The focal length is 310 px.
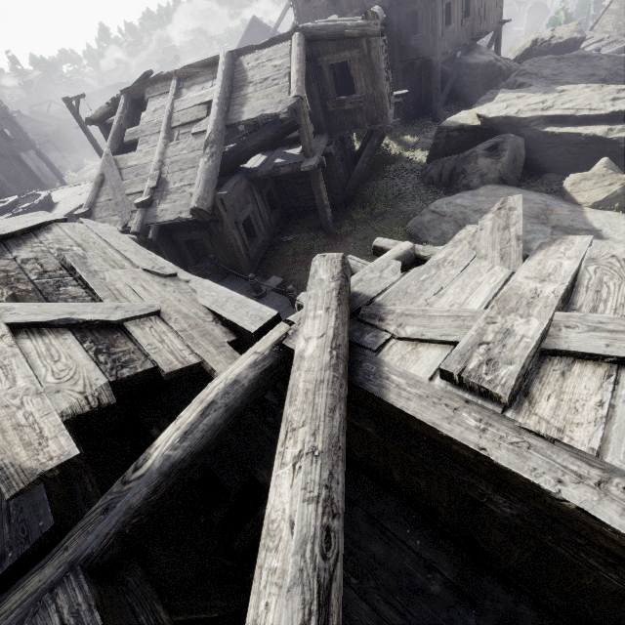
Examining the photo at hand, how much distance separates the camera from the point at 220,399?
2672 mm

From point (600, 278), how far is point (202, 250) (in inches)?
501

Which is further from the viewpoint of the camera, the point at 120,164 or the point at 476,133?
the point at 476,133

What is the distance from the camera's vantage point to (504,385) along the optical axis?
2.16 metres

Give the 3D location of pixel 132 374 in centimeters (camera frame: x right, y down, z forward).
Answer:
(-158, 54, 273)

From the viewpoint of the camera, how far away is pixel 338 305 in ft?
9.01

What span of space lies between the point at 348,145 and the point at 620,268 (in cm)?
1407

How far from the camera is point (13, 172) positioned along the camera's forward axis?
29.5 metres

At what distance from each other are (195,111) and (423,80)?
663 inches

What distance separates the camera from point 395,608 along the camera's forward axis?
367 cm

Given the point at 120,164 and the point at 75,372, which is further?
the point at 120,164

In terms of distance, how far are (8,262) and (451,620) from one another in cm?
661

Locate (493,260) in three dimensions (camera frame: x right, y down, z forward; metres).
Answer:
(2.18, -0.63, 3.76)

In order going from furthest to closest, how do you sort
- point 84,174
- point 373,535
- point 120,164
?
point 84,174
point 120,164
point 373,535

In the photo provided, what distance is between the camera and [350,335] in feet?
9.55

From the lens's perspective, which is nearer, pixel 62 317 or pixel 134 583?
pixel 134 583

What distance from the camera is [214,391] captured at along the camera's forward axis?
8.84 feet

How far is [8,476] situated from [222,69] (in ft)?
38.6

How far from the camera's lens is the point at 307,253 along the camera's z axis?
11.0 m

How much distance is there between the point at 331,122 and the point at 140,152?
6.64 m

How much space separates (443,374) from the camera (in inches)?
92.1

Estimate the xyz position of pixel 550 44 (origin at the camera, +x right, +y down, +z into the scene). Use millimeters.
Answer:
(16562, -18671, 21766)

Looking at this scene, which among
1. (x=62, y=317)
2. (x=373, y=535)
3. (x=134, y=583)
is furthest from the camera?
(x=373, y=535)
